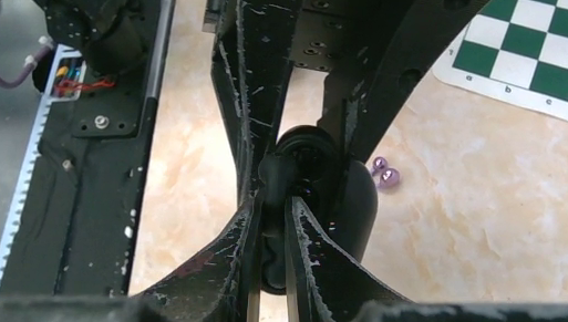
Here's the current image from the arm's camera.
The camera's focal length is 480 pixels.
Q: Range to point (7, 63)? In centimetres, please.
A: 54.6 centimetres
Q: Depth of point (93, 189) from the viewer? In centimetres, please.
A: 46.5 centimetres
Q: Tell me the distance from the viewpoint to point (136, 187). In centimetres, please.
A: 46.1 centimetres
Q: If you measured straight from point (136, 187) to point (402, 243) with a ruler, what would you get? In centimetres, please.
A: 25.1 centimetres
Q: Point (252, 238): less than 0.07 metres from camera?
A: No
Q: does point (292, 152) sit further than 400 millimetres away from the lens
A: No
